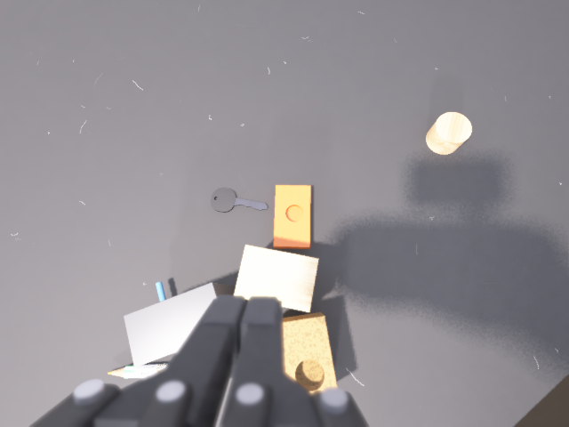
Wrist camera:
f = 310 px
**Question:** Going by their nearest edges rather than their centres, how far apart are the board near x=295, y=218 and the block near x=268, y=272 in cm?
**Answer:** 1 cm

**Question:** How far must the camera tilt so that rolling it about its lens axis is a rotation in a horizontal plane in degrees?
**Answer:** 15 deg

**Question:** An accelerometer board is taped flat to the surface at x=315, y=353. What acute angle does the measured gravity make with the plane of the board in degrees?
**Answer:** 90 deg

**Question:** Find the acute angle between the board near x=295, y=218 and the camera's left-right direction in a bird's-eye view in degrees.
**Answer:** 88 deg

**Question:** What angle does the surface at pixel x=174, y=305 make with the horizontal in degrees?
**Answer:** 0 deg

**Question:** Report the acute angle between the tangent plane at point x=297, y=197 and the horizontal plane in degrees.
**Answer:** 0 deg

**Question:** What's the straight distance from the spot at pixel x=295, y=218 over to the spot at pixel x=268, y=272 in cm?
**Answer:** 8 cm

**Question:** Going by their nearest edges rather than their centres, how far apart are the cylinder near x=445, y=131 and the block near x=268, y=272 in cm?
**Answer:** 17 cm

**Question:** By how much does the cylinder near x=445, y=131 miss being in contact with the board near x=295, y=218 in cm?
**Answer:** 13 cm

